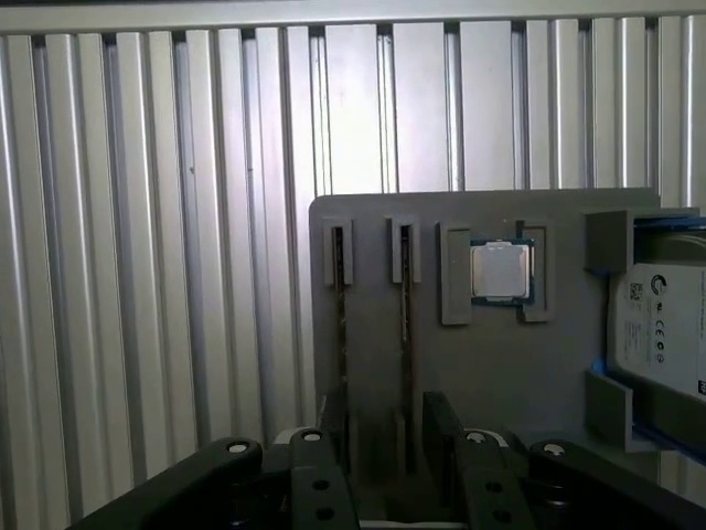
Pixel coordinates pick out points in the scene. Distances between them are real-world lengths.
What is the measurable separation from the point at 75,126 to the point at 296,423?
0.714ft

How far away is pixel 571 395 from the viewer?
0.848ft

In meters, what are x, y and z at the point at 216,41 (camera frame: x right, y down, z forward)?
(-0.080, -0.133, 0.251)

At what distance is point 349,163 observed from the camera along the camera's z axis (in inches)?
10.06

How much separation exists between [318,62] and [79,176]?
6.07 inches

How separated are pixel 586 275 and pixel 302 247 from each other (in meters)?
0.167

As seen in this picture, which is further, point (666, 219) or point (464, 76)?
point (464, 76)

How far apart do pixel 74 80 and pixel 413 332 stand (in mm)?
245

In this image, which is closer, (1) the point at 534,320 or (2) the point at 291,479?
(2) the point at 291,479

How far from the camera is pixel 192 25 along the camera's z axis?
9.78 inches

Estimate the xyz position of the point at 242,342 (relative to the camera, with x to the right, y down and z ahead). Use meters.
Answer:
(-0.067, 0.043, 0.260)

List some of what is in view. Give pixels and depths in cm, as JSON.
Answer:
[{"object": "ram", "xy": [407, 332], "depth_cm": 25.2}, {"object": "processor", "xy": [502, 271], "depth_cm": 24.5}, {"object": "grey fixture", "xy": [496, 387], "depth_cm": 25.7}, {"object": "hard drive", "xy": [662, 332], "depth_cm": 20.9}]

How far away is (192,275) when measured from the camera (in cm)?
25.8

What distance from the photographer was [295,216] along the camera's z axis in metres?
0.257

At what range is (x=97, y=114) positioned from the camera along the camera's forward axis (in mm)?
251

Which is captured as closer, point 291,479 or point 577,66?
point 291,479

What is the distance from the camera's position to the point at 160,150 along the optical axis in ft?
0.830

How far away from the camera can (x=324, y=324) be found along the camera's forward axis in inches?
9.94
